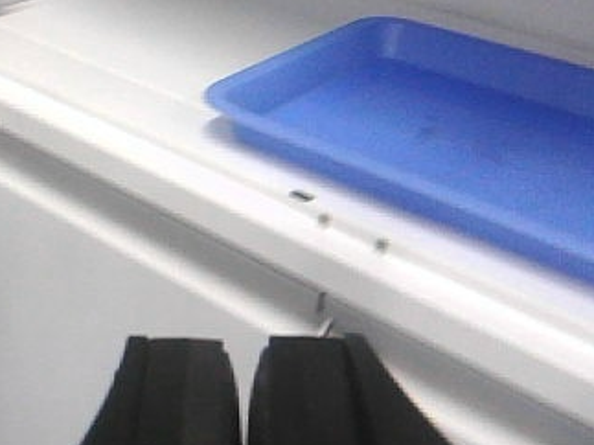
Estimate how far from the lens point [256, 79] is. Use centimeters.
Point [256, 79] sits about 62.2cm away.

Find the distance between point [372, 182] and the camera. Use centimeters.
Its depth is about 52.8cm.

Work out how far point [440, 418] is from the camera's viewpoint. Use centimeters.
Point [440, 418] sits about 48.1cm away.

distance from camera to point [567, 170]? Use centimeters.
60.1cm.

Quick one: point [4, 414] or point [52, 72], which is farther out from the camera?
Point [4, 414] lies farther out.

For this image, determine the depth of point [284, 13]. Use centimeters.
It's roughly 84.4cm from the lens.

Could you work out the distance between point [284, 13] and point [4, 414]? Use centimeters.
Best guess: 43.9cm.

